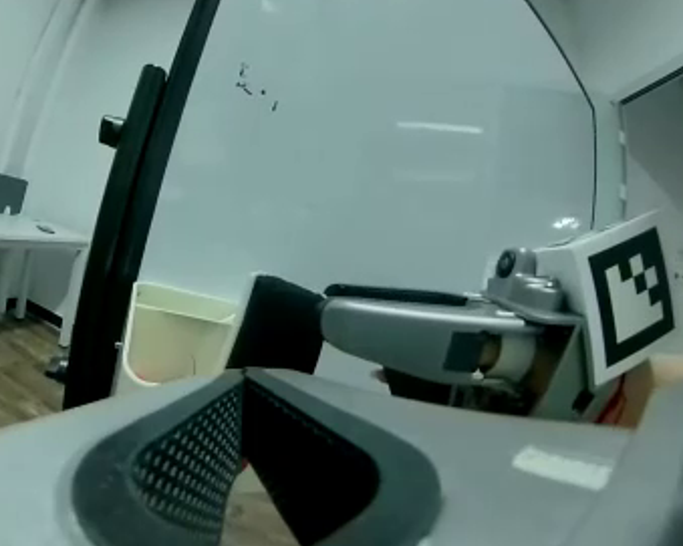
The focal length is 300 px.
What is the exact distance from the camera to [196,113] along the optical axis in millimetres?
202

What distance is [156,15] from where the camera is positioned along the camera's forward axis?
4.553ft

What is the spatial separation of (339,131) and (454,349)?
0.223m

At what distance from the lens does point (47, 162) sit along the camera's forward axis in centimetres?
136.8

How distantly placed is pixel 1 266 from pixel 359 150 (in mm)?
2538

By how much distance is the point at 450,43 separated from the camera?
373mm

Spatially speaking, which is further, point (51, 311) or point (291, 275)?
point (51, 311)

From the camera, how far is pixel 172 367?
0.181 metres

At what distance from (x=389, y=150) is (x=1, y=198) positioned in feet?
7.781

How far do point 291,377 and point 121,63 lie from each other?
241.2cm

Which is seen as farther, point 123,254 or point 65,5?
point 65,5

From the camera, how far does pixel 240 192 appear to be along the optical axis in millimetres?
237

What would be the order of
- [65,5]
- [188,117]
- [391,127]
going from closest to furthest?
[188,117] < [391,127] < [65,5]

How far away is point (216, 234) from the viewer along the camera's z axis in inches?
9.15

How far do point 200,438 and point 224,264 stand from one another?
18.2 centimetres

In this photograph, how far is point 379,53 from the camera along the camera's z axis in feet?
0.981

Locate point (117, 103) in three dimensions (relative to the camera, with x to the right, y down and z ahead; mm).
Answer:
(-1420, -1132, 1434)

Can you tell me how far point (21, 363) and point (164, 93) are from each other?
79.06 inches

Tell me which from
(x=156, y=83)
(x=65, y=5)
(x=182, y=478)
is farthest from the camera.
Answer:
(x=65, y=5)

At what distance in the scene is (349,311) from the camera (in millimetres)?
164

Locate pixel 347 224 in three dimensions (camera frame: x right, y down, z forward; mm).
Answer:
(7, -48, 307)

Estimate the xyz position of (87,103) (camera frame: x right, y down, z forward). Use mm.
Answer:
(-1677, -1170, 1379)

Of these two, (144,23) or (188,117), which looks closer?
(188,117)
